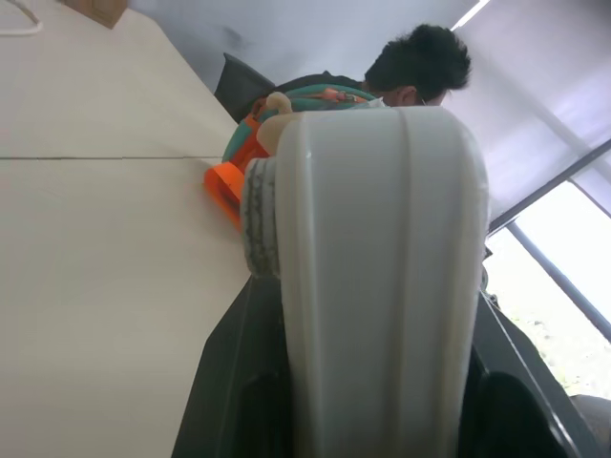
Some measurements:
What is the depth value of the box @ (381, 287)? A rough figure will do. 0.06 m
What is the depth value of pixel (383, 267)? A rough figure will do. 0.06 m
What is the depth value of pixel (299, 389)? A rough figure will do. 0.06 m
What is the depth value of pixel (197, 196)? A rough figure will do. 0.41 m
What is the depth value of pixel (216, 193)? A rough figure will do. 0.43 m
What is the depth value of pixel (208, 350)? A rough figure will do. 0.06 m
